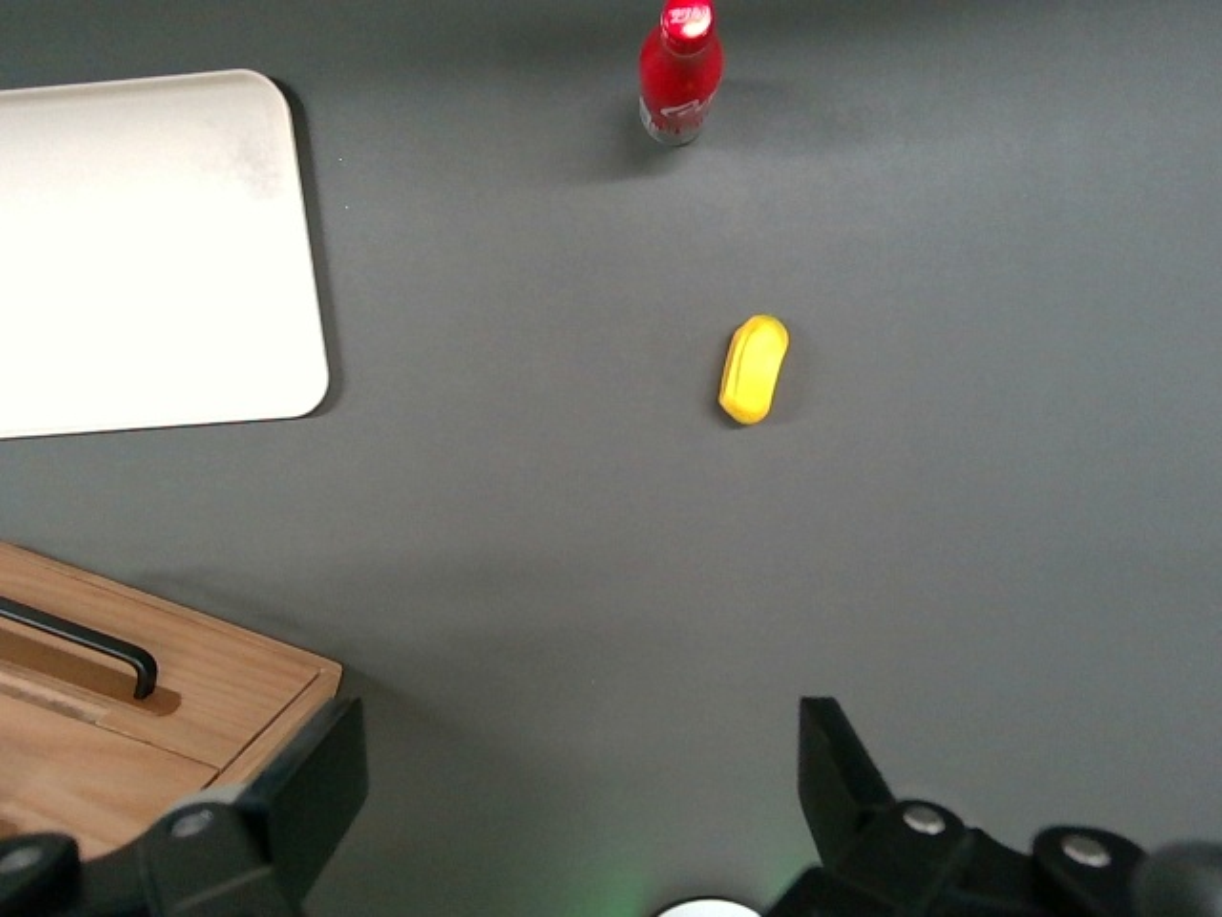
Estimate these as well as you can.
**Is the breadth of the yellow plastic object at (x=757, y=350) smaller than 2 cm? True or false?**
false

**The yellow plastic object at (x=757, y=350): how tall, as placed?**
3.6 cm

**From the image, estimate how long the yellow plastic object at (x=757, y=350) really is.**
8.3 cm

